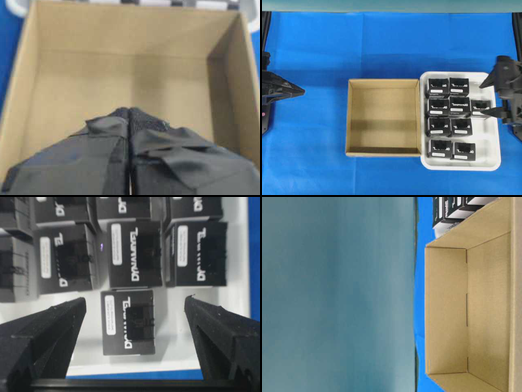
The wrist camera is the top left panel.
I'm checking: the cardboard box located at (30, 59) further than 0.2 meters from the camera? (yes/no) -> Yes
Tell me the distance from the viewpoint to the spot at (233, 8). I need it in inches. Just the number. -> 20.0
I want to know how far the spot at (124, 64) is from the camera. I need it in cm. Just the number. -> 49.0
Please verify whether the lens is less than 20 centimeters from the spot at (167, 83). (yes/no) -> No
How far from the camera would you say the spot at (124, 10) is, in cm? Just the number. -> 45.3
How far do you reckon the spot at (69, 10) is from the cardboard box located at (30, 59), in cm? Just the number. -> 6.3
